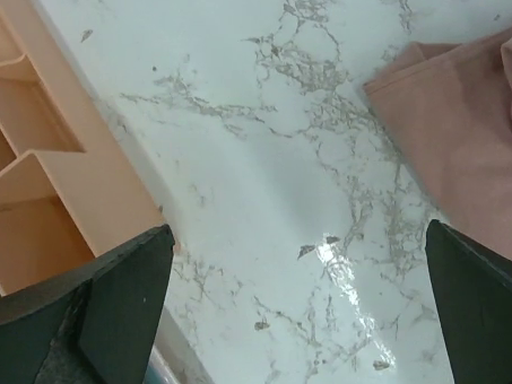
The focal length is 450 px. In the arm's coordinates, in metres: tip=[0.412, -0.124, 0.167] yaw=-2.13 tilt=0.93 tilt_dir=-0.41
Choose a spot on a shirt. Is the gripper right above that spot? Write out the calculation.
Shirt: at (467, 131)
Where the gripper would land: (347, 214)
Gap right in the picture ~ 0.077 m
Gap up in the picture ~ 0.053 m
Picture right, in the arm's axes = (cos(yaw), sin(yaw)) = (cos(-2.13), sin(-2.13)) = (-0.531, -0.848)
Picture up, in the arm's axes = (-sin(yaw), cos(yaw)) = (0.848, -0.531)
Move = gap right * picture right + gap up * picture up = 0.077 * (-0.531, -0.848) + 0.053 * (0.848, -0.531) = (0.004, -0.093) m
New position = tip + move = (0.412, -0.124) + (0.004, -0.093) = (0.416, -0.217) m
Length of the move = sqrt(0.004**2 + (-0.093)**2) = 0.093 m
Lined up (within 0.02 m)? 0.093 >= 0.02, so no
